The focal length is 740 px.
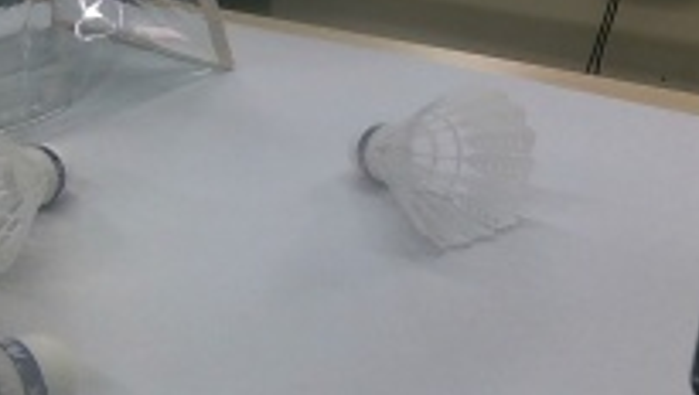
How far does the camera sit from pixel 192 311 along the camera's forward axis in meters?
0.25

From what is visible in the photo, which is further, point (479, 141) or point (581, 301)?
point (479, 141)

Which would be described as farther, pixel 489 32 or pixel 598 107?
pixel 489 32

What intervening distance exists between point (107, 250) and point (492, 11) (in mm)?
1493

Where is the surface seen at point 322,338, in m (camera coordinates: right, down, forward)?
(-0.009, 0.046, 0.238)

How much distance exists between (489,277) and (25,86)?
0.30m

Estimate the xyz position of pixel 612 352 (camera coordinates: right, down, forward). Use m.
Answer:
(0.081, 0.048, 0.237)

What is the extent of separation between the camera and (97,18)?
0.44m

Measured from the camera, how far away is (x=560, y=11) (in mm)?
1584

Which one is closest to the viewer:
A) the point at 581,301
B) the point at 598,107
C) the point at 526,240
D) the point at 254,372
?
the point at 254,372

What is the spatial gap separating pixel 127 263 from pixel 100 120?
15.3 cm

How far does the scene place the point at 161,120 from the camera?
1.314 ft

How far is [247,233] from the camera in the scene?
0.30 metres

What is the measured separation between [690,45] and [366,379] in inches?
57.47

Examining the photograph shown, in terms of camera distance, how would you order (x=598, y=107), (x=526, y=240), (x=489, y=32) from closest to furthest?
(x=526, y=240) < (x=598, y=107) < (x=489, y=32)

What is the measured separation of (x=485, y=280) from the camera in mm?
271

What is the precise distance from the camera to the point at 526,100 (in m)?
0.44

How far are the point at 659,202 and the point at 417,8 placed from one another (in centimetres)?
147.9

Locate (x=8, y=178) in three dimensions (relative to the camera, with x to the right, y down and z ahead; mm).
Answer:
(-125, -7, 259)

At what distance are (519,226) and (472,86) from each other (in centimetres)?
17.5

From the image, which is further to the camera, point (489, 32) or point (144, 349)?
point (489, 32)

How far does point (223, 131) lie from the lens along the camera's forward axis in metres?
0.39

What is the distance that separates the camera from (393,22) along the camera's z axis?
1788mm
